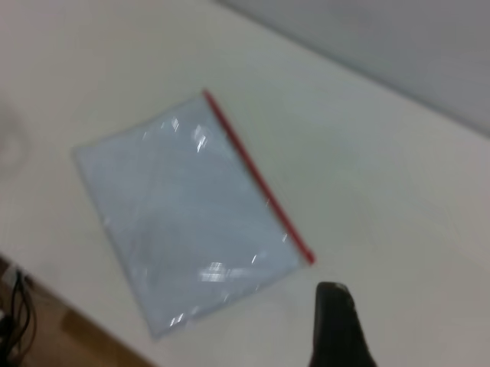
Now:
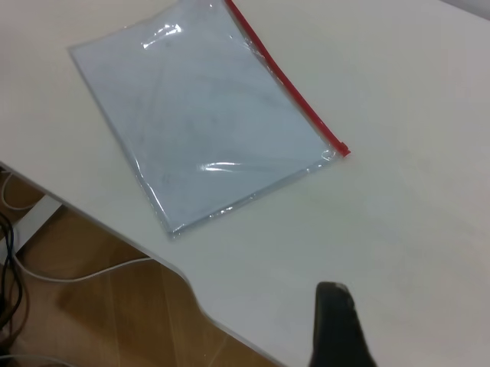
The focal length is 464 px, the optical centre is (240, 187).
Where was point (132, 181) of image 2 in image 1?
[124, 284]
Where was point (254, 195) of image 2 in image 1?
[229, 300]
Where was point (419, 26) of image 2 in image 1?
[387, 130]
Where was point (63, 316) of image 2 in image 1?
[67, 338]
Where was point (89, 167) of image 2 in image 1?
[87, 269]
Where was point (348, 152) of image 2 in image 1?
[315, 260]
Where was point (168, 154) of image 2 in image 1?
[156, 257]
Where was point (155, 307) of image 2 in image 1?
hidden
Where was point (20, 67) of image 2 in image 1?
[29, 168]
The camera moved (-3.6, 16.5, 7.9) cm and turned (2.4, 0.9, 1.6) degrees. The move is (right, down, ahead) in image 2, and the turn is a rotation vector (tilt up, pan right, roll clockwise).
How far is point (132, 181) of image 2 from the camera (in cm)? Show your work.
Same point in image 1: (124, 284)
Lens distortion: small
Corrected for the turn = (124, 284) rotated by (-2.4, -0.9, -1.6) degrees = (118, 308)
Shift in y = 308 - 181 = 127 px
Pixels from centre = 308 - 187 = 121 px
Depth = (focal length * move down - pixels from centre * move ahead) / shift = (464 * 16.5 - 121 * 7.9) / 127 = (7656 - 955.9) / 127 = 6700.1 / 127 = 52.8 cm
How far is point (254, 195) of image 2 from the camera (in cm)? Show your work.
Same point in image 1: (229, 300)
Lens distortion: small
Corrected for the turn = (229, 300) rotated by (-2.4, -0.9, -1.6) degrees = (225, 321)
Shift in y = 321 - 195 = 126 px
Pixels from centre = 321 - 187 = 134 px
Depth = (focal length * move down - pixels from centre * move ahead) / shift = (464 * 16.5 - 134 * 7.9) / 126 = (7656 - 1058.6) / 126 = 6597.4 / 126 = 52.4 cm
